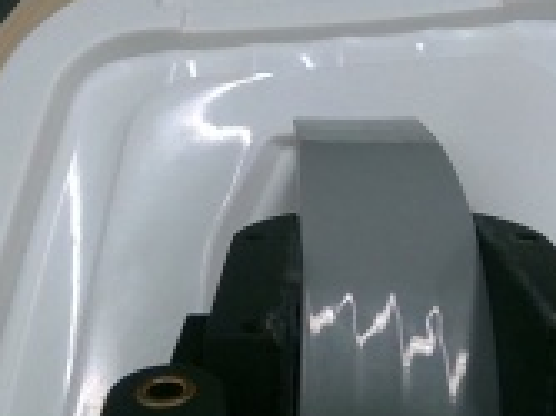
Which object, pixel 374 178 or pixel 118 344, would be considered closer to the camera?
pixel 374 178

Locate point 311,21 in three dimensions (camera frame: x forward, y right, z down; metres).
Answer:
(0.230, 0.011, -0.059)

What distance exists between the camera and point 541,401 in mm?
75

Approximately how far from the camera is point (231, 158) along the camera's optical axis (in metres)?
0.212

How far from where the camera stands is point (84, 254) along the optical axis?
20.0 cm

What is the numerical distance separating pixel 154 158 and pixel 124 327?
0.178 ft

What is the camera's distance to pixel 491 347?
0.089 m

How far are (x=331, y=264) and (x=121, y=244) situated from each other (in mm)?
116

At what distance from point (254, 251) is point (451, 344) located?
0.030 m

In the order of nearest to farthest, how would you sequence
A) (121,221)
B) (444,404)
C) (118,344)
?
(444,404), (118,344), (121,221)

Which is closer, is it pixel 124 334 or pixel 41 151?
pixel 124 334

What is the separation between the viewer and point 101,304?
19.0 cm

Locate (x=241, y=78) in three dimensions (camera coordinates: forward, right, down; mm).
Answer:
(232, -11, -41)

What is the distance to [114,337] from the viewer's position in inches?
7.25

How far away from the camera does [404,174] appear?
0.121m

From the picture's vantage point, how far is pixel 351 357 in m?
0.086

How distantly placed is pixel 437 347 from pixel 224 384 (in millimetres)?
28

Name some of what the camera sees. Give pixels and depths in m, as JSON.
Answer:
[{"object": "white lid", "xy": [114, 191], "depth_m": 0.210}]
